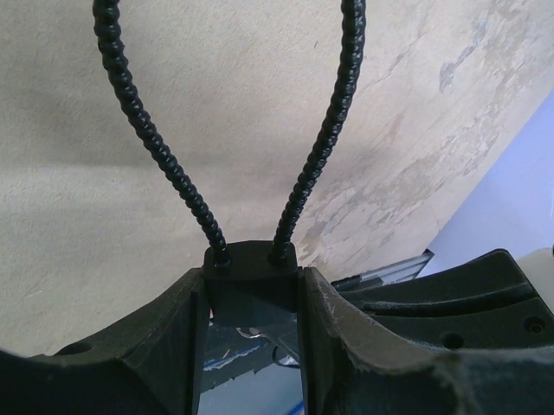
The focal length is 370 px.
1. What depth would a depth sensor at the camera report for the spot at 443,92? Answer in millimetres. No need to be exact.
318 mm
2. Of the spot at 509,98 and the spot at 167,183, is the latter farther from the camera?
no
3. Is it the case that the spot at 335,245 lies farther from the camera than the spot at 89,266?
yes
